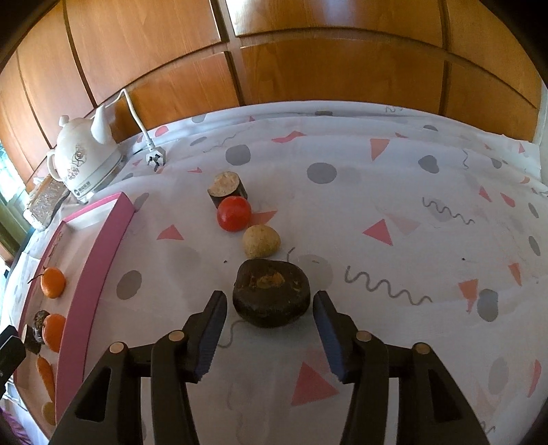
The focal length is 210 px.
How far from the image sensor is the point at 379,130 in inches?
9.84

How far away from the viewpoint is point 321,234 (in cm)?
16.2

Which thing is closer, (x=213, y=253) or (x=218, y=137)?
(x=213, y=253)

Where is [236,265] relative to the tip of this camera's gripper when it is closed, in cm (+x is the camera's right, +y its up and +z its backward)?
(-2.5, 1.6, -2.7)

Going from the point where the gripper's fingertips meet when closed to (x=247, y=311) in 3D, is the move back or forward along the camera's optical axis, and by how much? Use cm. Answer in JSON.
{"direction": "back", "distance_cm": 2.0}

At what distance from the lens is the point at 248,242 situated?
14.9 cm

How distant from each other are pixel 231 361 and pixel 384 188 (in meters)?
0.199

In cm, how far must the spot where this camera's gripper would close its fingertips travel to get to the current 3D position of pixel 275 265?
2.1

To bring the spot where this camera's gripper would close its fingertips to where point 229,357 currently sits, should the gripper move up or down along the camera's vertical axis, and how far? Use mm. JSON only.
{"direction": "down", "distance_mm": 36}

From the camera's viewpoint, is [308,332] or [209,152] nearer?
[308,332]

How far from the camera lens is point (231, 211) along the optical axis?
16.7 cm

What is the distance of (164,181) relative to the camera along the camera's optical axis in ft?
0.777

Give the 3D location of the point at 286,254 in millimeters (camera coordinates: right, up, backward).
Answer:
(13, -12, -156)

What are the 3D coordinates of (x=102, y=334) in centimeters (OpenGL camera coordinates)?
(-14.4, -8.4, -12.6)

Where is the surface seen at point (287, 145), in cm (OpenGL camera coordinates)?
(2.1, 10.2, -21.7)

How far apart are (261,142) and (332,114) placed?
171 millimetres

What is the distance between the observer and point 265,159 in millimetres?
227

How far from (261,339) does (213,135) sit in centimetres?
32.0

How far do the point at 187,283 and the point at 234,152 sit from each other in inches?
6.35

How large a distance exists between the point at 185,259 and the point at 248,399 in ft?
0.389

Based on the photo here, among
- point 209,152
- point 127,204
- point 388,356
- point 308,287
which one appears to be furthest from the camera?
point 209,152

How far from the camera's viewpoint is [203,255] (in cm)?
16.6

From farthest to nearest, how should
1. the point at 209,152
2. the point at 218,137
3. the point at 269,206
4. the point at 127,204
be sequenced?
1. the point at 218,137
2. the point at 209,152
3. the point at 127,204
4. the point at 269,206

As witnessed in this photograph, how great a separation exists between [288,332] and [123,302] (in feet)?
0.459

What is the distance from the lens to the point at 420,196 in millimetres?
169

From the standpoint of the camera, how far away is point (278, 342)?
115 millimetres

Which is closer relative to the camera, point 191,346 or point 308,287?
point 191,346
